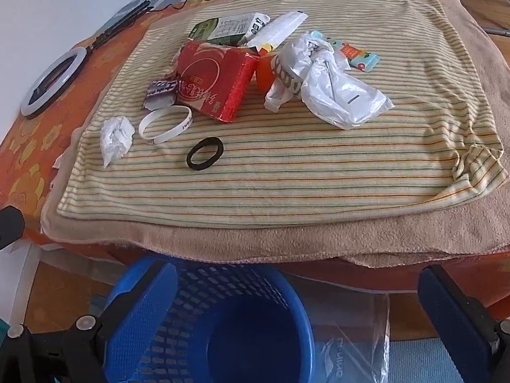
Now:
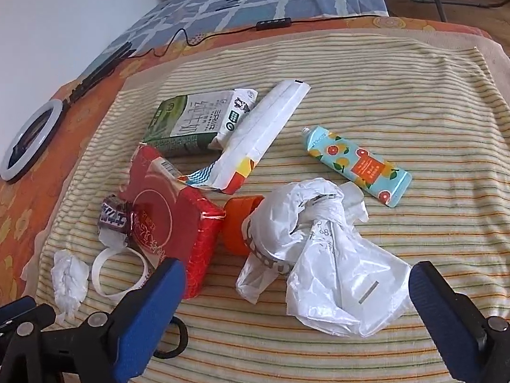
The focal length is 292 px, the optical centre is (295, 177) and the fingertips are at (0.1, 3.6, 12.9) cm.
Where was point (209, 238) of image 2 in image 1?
[248, 70]
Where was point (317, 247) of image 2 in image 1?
[318, 70]
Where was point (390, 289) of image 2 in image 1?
[368, 100]
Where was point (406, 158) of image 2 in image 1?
[375, 49]
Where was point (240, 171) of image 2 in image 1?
[265, 47]
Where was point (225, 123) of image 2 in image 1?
[250, 29]
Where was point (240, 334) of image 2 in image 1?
[264, 140]
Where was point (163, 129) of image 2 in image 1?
[201, 37]
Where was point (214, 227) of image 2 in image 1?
[252, 64]
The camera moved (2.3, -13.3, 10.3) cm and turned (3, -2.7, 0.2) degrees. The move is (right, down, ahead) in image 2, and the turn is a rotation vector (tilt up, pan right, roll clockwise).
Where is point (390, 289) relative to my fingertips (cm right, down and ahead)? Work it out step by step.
In image 1: (368, 100)
Lens distortion: too large to triangulate
Estimated depth ≈ 17.0 cm
Right of the camera ≈ 6.1 cm
Down from the camera ≈ 7.2 cm
Offset = (right, down, depth) - fingertips = (6.1, 7.2, 17.0) - (0.1, 3.6, 12.9) = (6.0, 3.6, 4.1) cm
Would the fingertips close on that exact spot? no
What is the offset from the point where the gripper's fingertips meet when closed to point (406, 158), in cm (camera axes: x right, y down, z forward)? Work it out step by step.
In image 1: (375, 49)
Lens distortion: too large to triangulate
Estimated depth ≈ 24.9 cm
Right of the camera ≈ 10.0 cm
Down from the camera ≈ -1.7 cm
Offset = (right, down, depth) - fingertips = (10.0, -1.7, 24.9) - (0.1, 3.6, 12.9) = (9.9, -5.3, 12.0) cm
Would the fingertips close on that exact spot? no
